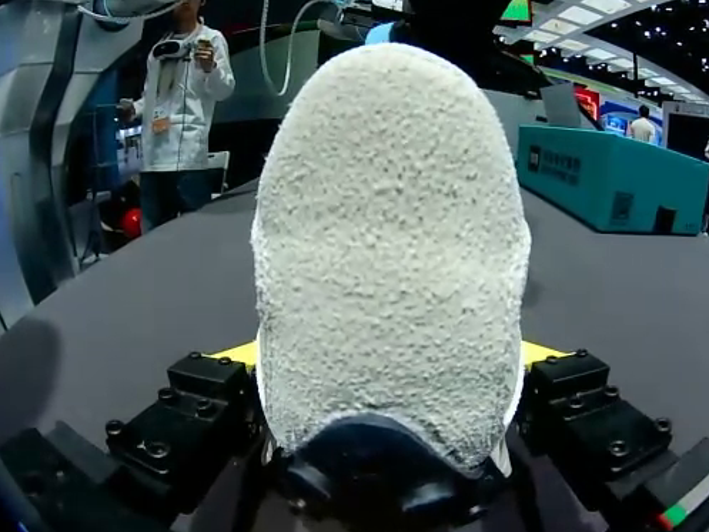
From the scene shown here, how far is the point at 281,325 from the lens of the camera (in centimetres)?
6.5

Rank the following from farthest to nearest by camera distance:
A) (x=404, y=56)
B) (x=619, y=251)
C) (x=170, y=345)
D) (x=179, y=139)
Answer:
(x=179, y=139) > (x=619, y=251) > (x=170, y=345) > (x=404, y=56)

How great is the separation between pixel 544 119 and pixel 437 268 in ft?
9.406

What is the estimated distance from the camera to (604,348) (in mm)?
137

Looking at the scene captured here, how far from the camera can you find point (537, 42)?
425.4cm

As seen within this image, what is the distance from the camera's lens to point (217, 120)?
2.469 metres

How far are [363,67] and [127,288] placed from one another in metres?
0.267

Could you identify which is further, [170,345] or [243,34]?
[243,34]

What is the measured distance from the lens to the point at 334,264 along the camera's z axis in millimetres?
62

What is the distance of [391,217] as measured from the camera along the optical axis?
0.198ft

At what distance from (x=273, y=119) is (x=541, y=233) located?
2.638 meters

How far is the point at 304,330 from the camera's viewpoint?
6.3 cm

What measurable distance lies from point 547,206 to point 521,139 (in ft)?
0.763

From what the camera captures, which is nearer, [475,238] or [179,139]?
[475,238]

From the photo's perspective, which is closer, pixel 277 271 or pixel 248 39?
pixel 277 271

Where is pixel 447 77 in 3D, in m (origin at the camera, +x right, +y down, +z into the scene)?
(0.020, -0.042, 0.056)

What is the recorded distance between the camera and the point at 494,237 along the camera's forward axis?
0.196ft

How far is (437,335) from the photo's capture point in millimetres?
58

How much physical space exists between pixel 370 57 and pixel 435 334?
63 mm

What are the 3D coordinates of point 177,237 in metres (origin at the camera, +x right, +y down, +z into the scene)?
(-0.218, -0.029, 0.325)

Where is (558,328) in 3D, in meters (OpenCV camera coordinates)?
(0.131, 0.045, 0.163)

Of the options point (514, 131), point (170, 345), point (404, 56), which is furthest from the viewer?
point (514, 131)

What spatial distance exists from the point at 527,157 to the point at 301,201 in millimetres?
653
